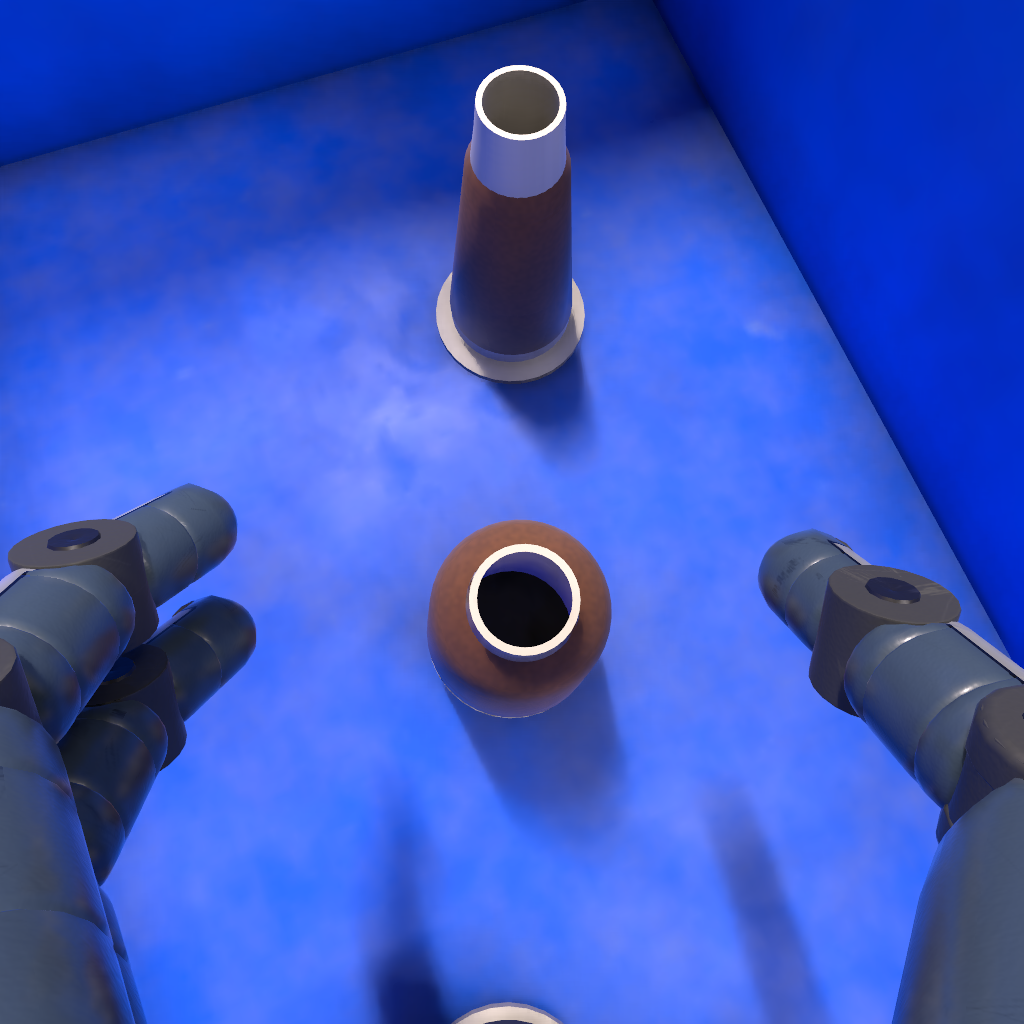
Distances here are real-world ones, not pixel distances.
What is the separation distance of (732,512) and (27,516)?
29.0 centimetres

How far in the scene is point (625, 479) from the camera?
282 mm

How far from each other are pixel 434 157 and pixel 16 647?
1.004ft

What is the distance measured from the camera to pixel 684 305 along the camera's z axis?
0.994 feet

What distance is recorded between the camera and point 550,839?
248mm

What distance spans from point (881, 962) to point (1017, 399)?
20.5 cm

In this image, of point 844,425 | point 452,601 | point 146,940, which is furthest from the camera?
point 844,425

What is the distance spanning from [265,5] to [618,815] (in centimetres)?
36.5

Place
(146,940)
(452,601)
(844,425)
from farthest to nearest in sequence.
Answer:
1. (844,425)
2. (146,940)
3. (452,601)

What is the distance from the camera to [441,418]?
28.7 cm

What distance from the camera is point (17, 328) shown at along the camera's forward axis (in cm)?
29.1

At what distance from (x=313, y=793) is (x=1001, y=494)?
278 mm

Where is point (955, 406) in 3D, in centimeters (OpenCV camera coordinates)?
(16.7, -4.0, 25.1)

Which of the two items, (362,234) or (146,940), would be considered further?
(362,234)

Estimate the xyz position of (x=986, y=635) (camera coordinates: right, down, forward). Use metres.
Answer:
(0.193, 0.050, 0.271)

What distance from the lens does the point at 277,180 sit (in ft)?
1.025

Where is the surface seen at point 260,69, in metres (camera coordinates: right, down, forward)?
(-0.118, -0.207, 0.313)

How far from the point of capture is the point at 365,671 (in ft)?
0.856

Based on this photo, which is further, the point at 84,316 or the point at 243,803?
the point at 84,316

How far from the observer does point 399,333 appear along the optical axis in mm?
296

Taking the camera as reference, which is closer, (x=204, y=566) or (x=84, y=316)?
(x=204, y=566)

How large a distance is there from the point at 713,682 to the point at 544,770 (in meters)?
0.075

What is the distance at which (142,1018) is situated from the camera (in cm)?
6.5
